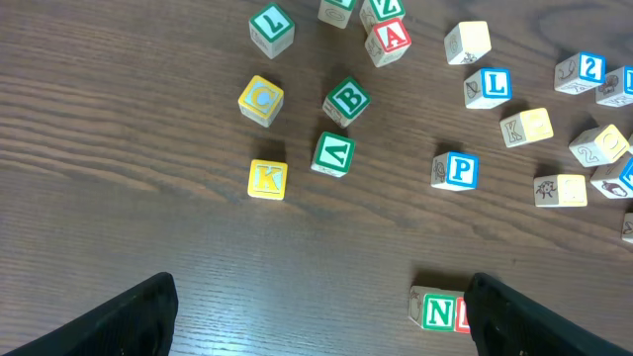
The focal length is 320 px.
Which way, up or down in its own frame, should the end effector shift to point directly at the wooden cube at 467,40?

up

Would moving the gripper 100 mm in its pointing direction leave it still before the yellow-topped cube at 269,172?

yes

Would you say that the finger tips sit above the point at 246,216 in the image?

no

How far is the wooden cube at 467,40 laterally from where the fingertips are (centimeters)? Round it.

right 14

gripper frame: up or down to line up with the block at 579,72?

up

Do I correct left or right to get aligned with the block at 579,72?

right

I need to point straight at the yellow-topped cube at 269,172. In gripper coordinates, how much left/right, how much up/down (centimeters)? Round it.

left 4 and down 4

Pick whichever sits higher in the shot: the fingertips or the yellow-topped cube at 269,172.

the yellow-topped cube at 269,172

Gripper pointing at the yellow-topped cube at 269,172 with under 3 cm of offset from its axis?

no

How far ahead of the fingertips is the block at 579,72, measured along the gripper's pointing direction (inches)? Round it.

10

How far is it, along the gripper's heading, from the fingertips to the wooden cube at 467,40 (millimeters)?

265

